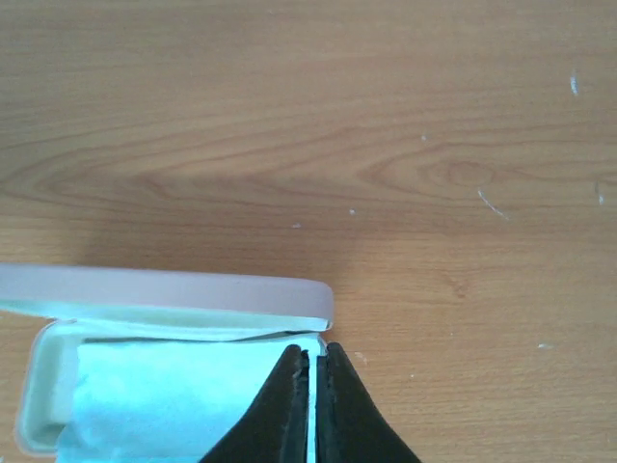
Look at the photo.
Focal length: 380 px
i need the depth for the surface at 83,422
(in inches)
7.9 in
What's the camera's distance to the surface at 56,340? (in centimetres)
21.2 cm
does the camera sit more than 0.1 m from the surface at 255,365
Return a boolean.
true
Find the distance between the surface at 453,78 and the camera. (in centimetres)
25.5 cm
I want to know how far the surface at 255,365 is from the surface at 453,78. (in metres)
0.224 m
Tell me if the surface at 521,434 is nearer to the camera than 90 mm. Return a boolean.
false
